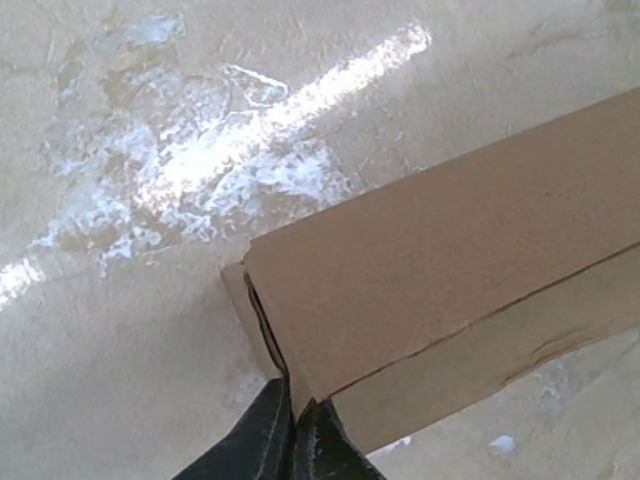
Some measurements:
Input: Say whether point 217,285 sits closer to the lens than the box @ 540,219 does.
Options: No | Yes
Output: No
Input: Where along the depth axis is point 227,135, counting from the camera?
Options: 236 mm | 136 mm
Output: 236 mm
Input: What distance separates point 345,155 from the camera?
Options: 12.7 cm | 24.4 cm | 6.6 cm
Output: 24.4 cm
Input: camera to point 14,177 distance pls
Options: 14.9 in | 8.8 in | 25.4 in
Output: 8.8 in
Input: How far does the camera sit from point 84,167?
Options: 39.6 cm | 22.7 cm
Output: 22.7 cm
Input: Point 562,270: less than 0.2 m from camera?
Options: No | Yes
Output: Yes
